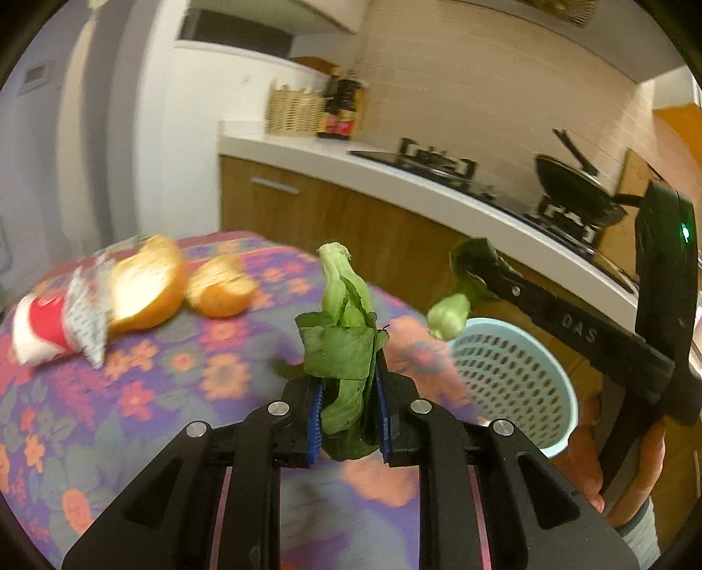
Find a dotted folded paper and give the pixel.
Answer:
(86,316)

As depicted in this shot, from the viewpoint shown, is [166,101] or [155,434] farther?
[166,101]

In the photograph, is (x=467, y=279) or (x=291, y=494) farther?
(x=467, y=279)

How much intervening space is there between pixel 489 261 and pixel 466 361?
14.47 inches

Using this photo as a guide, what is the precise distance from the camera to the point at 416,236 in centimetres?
47.5

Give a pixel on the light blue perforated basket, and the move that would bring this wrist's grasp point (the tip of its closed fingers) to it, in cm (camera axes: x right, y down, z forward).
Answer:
(513,382), offset (32.4, 14.8, 31.2)

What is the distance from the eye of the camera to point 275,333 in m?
0.23

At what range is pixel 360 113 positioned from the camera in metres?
0.89

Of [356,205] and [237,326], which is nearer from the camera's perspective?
[237,326]

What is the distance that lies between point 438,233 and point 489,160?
60.6cm

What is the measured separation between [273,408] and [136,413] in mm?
155

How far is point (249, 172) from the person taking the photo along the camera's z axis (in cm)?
57.9

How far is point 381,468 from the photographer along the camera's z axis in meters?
0.15

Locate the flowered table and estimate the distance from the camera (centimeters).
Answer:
(145, 395), 15.0 centimeters

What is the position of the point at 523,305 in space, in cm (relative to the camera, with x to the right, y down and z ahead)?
(9.8, 0.9, 13.0)

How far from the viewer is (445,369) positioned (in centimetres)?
24.1

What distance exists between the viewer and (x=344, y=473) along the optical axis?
0.486ft

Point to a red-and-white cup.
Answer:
(37,327)

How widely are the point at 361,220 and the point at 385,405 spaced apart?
0.46 m

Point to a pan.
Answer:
(575,184)

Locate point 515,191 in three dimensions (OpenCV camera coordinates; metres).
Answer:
(0.595, -0.355, 0.794)

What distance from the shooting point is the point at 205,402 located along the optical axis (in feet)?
0.54
